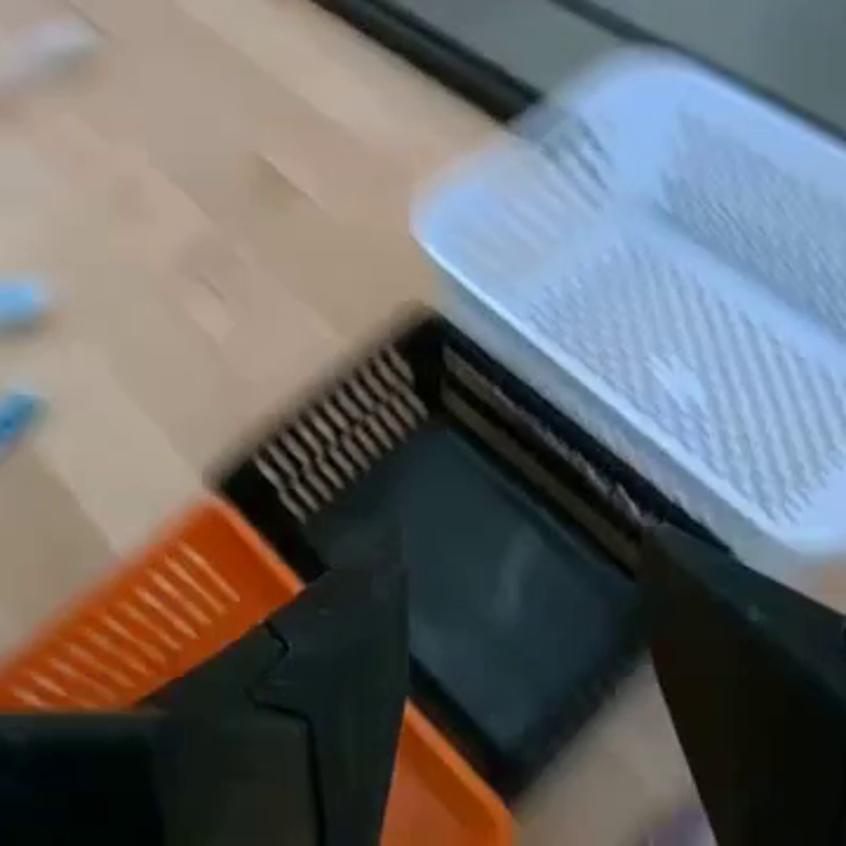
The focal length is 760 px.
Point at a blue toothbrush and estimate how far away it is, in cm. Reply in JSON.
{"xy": [5, 306], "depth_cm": 38.5}
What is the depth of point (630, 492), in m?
0.266
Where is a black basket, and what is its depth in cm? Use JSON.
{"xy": [428, 466], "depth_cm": 32.7}
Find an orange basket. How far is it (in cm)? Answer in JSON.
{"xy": [207, 583], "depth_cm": 27.8}
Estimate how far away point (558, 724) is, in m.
0.271
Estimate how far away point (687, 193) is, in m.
0.352
